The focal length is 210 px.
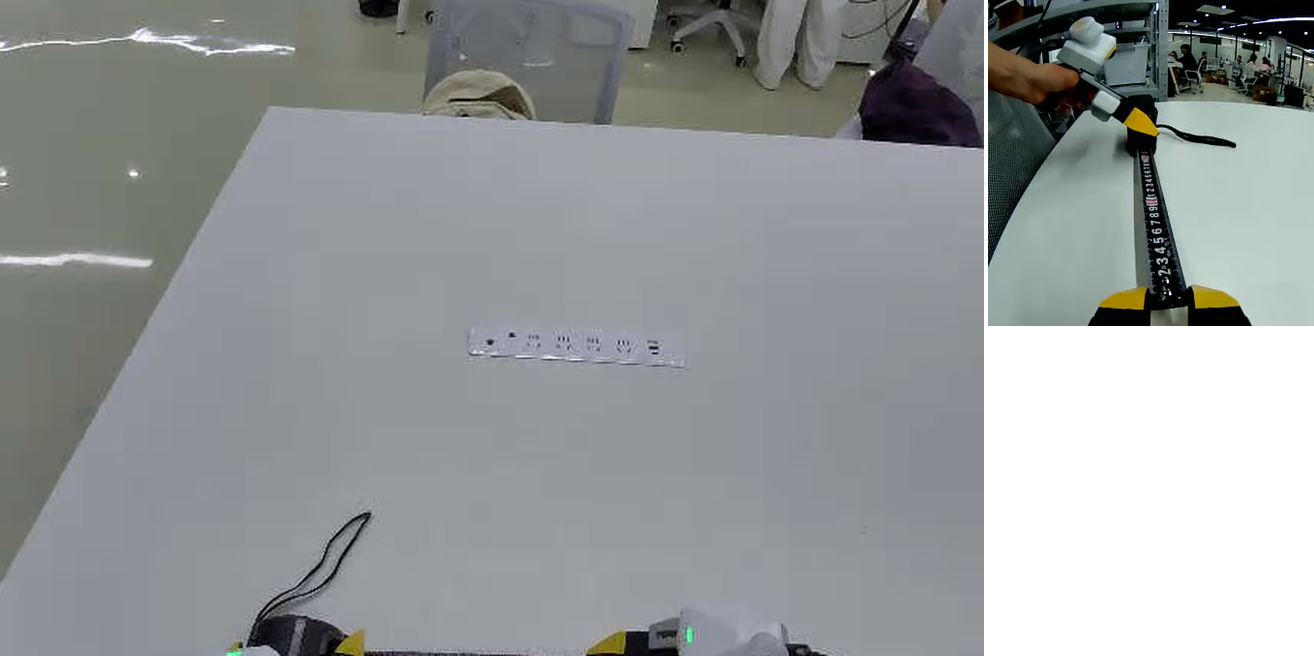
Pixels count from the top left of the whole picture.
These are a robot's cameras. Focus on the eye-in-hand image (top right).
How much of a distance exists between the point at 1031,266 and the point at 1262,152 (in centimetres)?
37.4

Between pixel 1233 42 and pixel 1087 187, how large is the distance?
695.4 cm

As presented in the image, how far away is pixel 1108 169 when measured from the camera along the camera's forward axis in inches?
11.45

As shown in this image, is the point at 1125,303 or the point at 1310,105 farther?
the point at 1310,105

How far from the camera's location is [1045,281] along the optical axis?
0.451 ft

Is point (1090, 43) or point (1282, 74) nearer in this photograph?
point (1090, 43)

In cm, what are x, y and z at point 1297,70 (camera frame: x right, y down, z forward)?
(416.2, -294.2, 447.4)

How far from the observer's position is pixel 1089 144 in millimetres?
373

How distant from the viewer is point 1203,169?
277 millimetres

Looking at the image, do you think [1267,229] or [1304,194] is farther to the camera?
[1304,194]

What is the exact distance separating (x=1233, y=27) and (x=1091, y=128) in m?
6.970

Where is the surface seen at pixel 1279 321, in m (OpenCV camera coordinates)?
(0.092, 0.113, 0.092)

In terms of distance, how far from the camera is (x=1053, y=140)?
407mm

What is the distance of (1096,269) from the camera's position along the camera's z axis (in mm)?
150

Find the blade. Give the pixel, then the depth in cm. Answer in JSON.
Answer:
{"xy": [1153, 218], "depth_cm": 16.4}

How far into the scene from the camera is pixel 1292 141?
14.51 inches

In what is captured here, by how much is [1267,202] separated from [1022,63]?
0.382 meters

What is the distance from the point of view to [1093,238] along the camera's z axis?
181 mm
